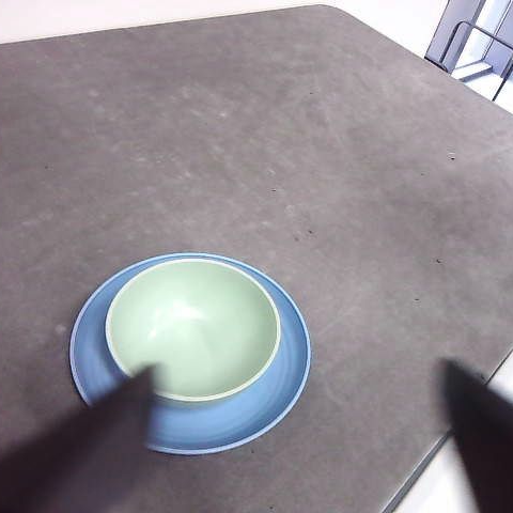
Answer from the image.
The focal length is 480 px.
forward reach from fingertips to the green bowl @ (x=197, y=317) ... 0.300 m
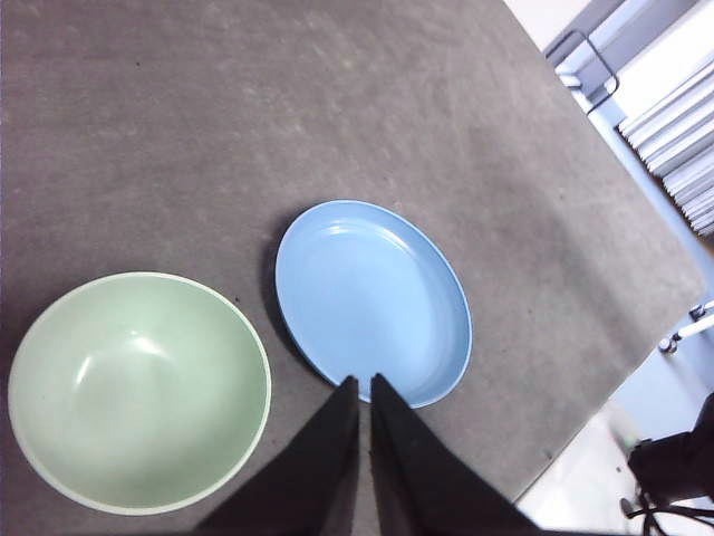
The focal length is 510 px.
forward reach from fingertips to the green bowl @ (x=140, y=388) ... 0.170 m
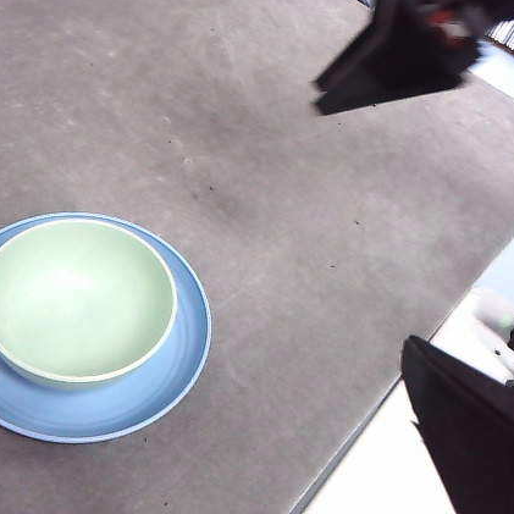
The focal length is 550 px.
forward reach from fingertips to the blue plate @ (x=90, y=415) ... 0.208 m
